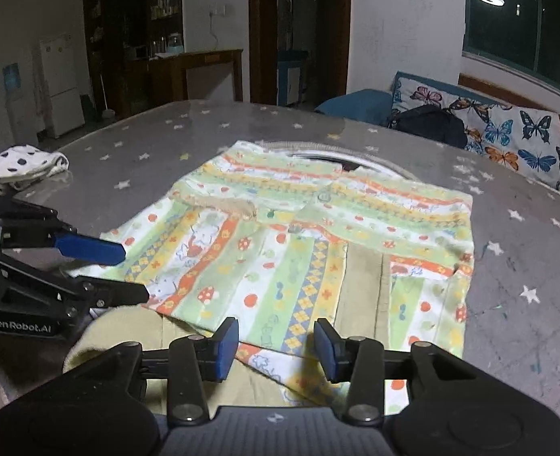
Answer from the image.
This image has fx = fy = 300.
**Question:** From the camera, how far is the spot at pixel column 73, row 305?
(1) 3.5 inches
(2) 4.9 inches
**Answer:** 2

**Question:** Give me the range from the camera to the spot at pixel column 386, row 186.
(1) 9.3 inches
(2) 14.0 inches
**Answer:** 2

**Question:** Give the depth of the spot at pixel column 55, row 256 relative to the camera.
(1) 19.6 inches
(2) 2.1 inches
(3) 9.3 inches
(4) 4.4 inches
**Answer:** 3

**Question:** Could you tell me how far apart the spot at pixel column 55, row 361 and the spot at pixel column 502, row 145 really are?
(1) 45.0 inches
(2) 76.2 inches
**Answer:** 2

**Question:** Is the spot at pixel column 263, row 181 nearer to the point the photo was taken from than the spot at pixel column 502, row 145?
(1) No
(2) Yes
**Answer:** 2

